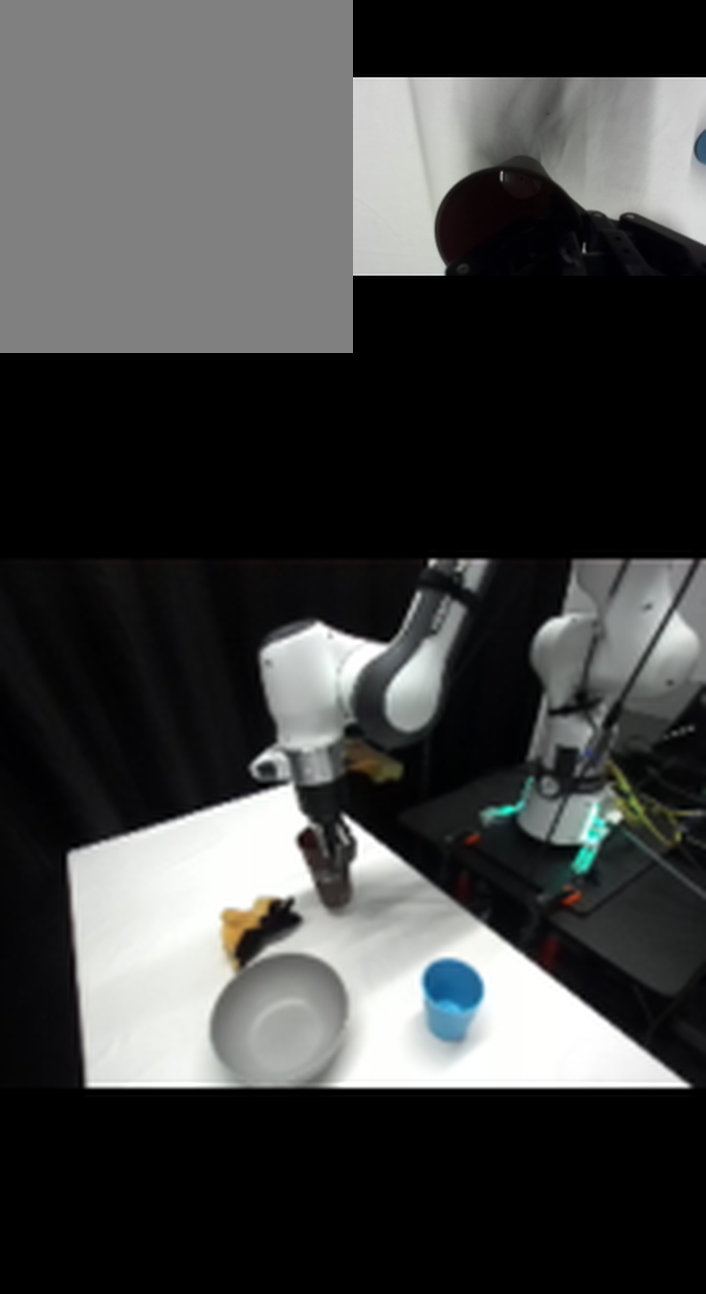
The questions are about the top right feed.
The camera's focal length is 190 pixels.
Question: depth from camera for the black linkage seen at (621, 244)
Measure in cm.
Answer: 8.8 centimeters

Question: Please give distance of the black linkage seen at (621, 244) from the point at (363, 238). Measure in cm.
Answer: 34.3 centimeters

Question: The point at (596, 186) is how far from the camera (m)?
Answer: 0.276 meters

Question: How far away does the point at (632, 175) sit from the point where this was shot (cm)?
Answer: 27.5 centimeters

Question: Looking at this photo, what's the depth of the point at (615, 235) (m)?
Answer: 0.095 meters

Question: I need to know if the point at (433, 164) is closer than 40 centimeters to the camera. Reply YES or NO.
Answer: YES

